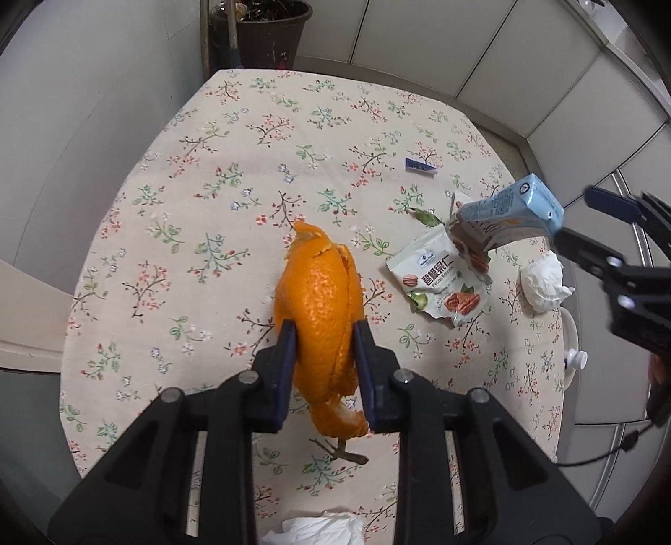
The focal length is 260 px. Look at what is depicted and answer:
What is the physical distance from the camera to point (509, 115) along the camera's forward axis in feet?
2.260

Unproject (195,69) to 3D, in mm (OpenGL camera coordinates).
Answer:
(-315, 475, -437)

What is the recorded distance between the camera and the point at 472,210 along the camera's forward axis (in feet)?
0.685

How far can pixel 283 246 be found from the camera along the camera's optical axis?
0.225 meters

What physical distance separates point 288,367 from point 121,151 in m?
0.457

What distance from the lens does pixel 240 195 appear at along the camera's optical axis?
0.233 m

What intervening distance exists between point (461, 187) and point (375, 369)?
300 mm

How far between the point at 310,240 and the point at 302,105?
0.246 metres

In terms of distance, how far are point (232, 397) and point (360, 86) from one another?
1.368ft

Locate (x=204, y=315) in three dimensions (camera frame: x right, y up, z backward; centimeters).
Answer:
(-9.9, -4.2, -19.4)

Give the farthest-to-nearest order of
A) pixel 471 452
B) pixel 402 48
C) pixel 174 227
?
pixel 402 48 > pixel 174 227 > pixel 471 452

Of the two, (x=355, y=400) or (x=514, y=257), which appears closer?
(x=355, y=400)

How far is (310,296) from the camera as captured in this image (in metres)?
0.111

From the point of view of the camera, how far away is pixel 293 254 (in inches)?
4.99

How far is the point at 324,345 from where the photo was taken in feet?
0.345

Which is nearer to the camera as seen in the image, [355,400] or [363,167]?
[355,400]

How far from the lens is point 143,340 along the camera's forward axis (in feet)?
0.575

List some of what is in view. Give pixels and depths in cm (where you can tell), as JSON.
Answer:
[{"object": "small twig", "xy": [348, 455]}, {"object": "floral tablecloth", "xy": [234, 177], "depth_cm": 23.8}]
